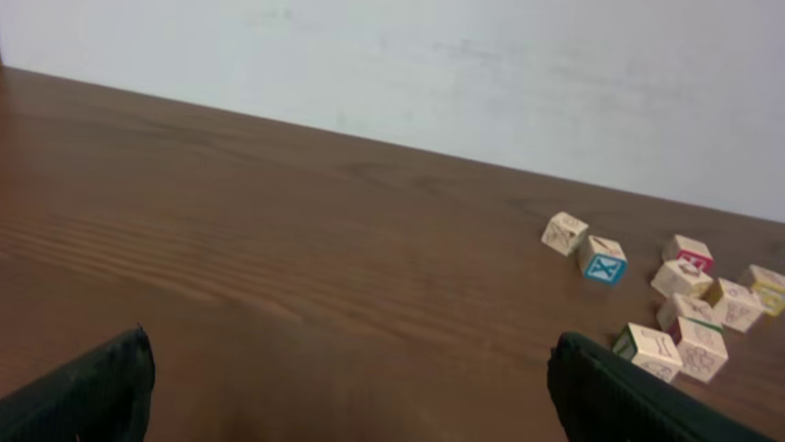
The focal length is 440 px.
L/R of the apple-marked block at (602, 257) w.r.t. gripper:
right
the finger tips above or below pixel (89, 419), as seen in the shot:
above
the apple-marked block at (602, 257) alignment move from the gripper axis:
23 centimeters to the right, then 16 centimeters down
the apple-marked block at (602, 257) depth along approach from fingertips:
27 centimeters
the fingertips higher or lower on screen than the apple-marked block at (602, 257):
lower
